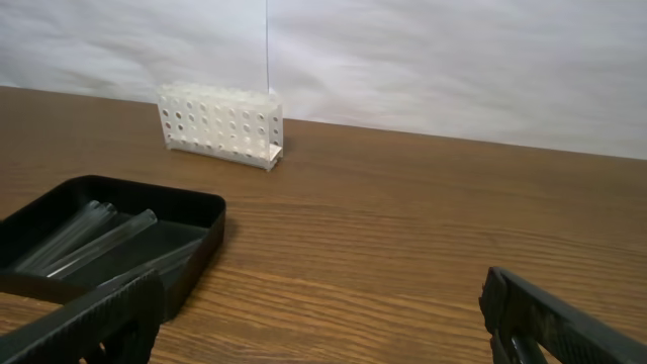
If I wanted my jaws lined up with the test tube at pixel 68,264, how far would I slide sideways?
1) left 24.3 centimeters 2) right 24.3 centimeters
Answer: 1)
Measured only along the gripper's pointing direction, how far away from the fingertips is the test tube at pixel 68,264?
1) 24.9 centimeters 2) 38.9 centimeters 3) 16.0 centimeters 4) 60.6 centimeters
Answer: 3)
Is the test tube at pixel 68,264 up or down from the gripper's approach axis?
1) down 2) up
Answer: 1)
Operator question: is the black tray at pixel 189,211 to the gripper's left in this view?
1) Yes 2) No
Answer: 1)
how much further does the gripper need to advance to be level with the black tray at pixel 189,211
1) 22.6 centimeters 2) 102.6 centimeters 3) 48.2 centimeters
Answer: 1)
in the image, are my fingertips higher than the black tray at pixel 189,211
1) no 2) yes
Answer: 1)
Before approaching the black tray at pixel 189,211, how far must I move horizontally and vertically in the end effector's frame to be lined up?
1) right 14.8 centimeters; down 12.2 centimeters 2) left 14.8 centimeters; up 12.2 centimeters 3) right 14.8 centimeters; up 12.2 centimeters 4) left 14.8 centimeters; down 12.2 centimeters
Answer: 4)
